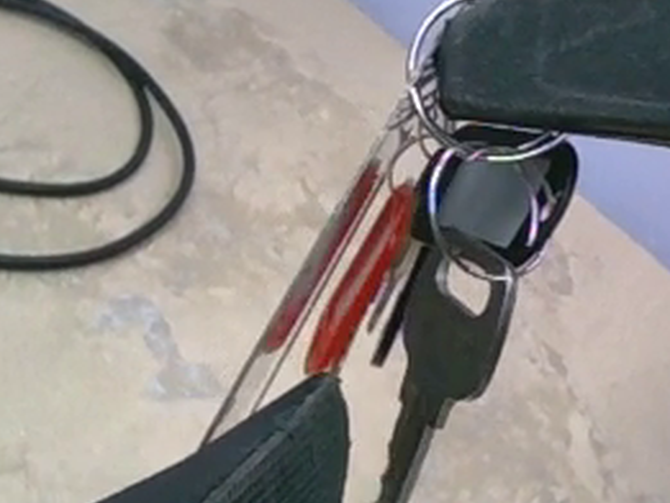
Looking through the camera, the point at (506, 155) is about 146 mm away.
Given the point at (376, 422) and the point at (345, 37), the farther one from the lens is the point at (345, 37).
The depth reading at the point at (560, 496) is 498 mm.
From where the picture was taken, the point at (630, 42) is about 139 mm away.
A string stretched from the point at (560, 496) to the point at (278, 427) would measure 403 mm.
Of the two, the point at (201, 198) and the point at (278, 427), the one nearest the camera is the point at (278, 427).
